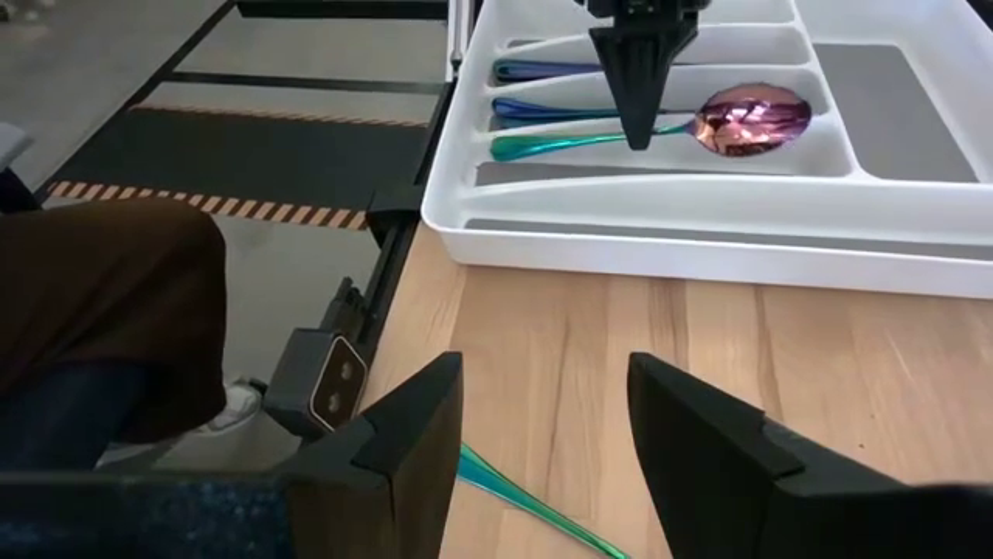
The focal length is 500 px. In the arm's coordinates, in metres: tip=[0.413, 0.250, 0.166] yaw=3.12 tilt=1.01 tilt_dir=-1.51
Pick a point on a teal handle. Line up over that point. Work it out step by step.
Teal handle: at (528, 497)
Where the gripper would land: (568, 527)
Gap right in the image ≈ -0.018 m
Gap up in the image ≈ 0.014 m
Image right, in the arm's axes = (cos(yaw), sin(yaw)) = (cos(3.12), sin(3.12)) = (-1.000, 0.022)
Image up, in the arm's axes = (-sin(yaw), cos(yaw)) = (-0.022, -1.000)
Move = gap right * image right + gap up * image up = -0.018 * (-1.000, 0.022) + 0.014 * (-0.022, -1.000) = (0.018, -0.014) m
Target = tip + move = (0.413, 0.250) + (0.018, -0.014) = (0.431, 0.236) m
Distance to move = sqrt(0.018^2 + (-0.014)^2) = 0.023 m
Lined up already (within 0.02 m)? 0.023 >= 0.02, so no
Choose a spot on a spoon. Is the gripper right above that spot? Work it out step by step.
Spoon: at (757, 120)
Where the gripper would land: (568, 527)
Gap right in the image ≈ 0.145 m
Gap up in the image ≈ 0.231 m
Image right, in the arm's axes = (cos(yaw), sin(yaw)) = (cos(3.12), sin(3.12)) = (-1.000, 0.022)
Image up, in the arm's axes = (-sin(yaw), cos(yaw)) = (-0.022, -1.000)
Move = gap right * image right + gap up * image up = 0.145 * (-1.000, 0.022) + 0.231 * (-0.022, -1.000) = (-0.150, -0.228) m
Target = tip + move = (0.413, 0.250) + (-0.150, -0.228) = (0.263, 0.022) m
Distance to move = sqrt((-0.150)^2 + (-0.228)^2) = 0.273 m
Lined up (within 0.02 m)? 0.273 >= 0.02, so no
